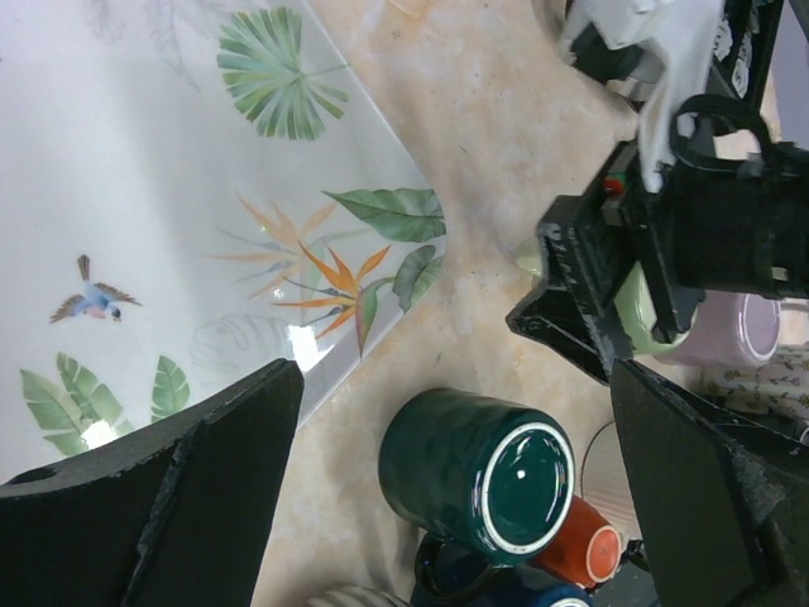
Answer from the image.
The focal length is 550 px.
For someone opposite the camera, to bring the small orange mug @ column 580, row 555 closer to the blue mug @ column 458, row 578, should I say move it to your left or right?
Right.

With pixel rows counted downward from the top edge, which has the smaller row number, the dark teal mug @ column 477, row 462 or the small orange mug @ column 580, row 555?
The dark teal mug.

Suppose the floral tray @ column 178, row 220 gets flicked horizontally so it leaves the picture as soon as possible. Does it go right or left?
Left.

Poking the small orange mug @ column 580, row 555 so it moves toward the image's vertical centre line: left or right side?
Right.

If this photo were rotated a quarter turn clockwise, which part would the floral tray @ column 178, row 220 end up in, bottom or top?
Top.

